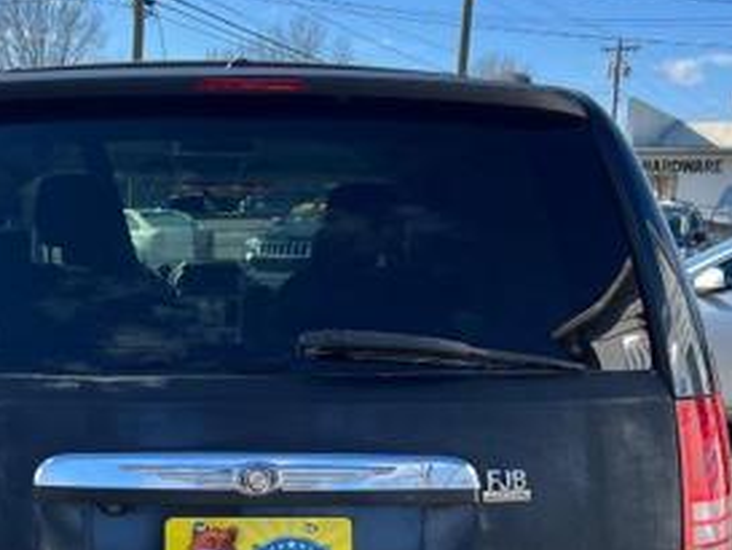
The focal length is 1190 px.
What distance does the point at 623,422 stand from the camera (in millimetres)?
2266

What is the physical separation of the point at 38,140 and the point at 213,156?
0.36 meters

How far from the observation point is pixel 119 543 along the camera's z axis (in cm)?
205

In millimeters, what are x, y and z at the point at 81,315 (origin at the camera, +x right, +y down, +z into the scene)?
(-535, 74, 2203)

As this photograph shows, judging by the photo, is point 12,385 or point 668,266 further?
point 668,266

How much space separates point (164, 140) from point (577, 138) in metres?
0.83

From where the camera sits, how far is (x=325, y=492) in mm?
2074

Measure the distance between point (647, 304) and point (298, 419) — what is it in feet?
2.41

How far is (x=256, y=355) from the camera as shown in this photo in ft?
7.18

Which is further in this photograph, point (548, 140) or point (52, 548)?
point (548, 140)

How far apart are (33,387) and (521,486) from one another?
897 millimetres

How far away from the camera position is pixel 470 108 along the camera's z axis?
2491 millimetres

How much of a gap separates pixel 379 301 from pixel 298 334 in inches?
6.8

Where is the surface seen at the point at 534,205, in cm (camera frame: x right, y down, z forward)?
(32, -13, 243)

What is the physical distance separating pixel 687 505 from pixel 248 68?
1212 millimetres

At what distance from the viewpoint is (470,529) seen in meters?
2.16

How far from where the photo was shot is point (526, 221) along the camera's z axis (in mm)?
2412

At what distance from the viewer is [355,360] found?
7.22 feet

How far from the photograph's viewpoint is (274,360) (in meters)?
2.18

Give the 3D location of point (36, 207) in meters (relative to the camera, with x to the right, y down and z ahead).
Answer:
(-0.66, -0.14, 2.35)
